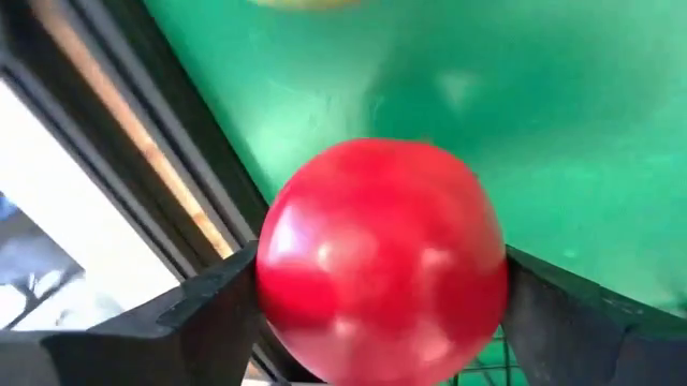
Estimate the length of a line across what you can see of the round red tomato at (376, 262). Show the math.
Physical span: about 6.1 cm
Edge pixels: (257, 262), (505, 262)
Span in pixels = 505 - 257 = 248 px
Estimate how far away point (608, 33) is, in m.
0.106
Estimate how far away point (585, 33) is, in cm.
10.8
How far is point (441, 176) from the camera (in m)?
0.081
